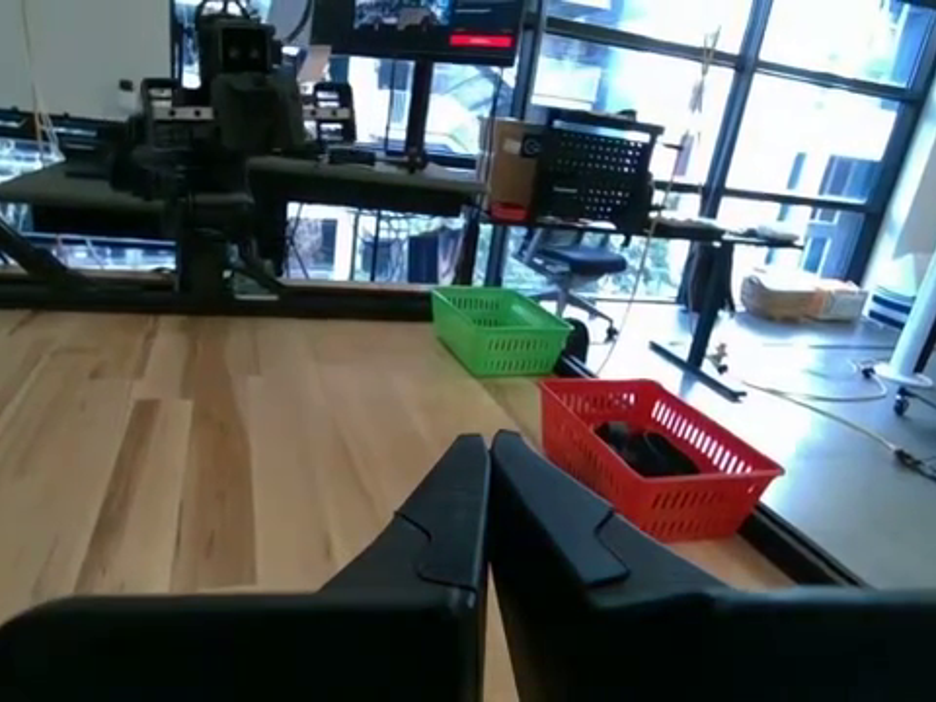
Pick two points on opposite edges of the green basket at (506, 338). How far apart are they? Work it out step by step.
Real size ≈ 15.0 cm
Opposite edges: (435, 331), (568, 331)
Size in pixels = 568 − 435 = 133 px
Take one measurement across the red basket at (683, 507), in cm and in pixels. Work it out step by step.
Real size ≈ 17.1 cm
Opposite edges: (541, 382), (742, 519)
Size in pixels = √((742 − 541)² + (519 − 382)²) = 243 px
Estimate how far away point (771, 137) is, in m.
4.21
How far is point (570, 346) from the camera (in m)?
0.73
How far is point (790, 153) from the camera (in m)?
4.29
